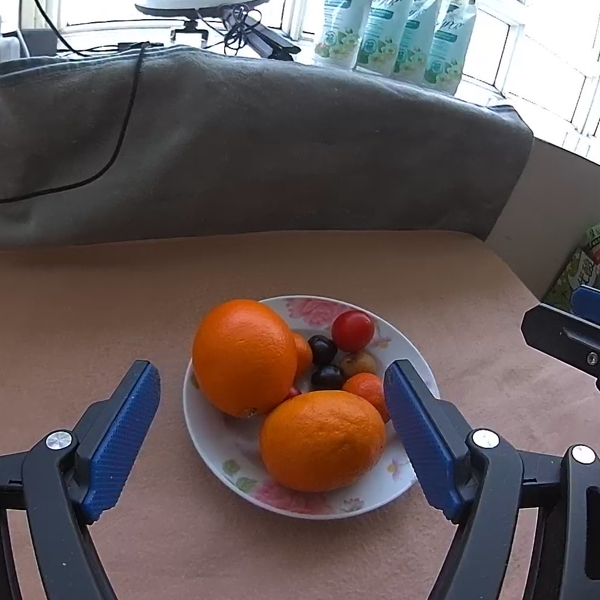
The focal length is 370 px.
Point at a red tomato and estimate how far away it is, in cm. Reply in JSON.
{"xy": [354, 328], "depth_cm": 26.8}
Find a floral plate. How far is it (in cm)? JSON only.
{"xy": [227, 444], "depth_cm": 21.0}
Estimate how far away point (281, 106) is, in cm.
30.4
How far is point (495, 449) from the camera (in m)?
0.065
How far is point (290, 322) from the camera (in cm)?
29.6
